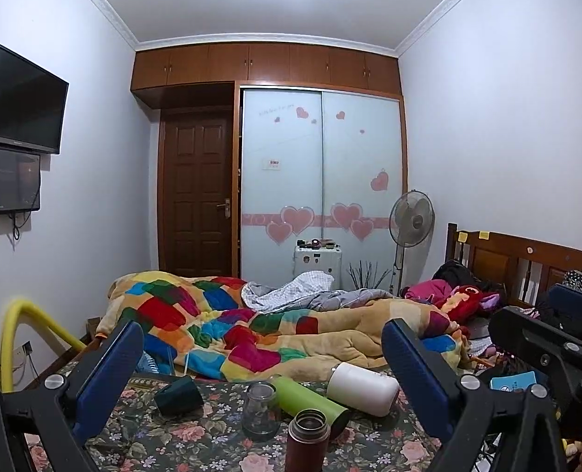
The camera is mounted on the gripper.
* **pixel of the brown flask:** column 307, row 436
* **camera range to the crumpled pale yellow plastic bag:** Not in this picture.
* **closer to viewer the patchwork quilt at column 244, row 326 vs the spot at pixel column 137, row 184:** The patchwork quilt at column 244, row 326.
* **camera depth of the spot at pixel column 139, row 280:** 4 feet.
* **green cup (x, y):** column 304, row 398
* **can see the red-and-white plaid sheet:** No.
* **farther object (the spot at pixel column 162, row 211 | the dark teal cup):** The spot at pixel column 162, row 211.
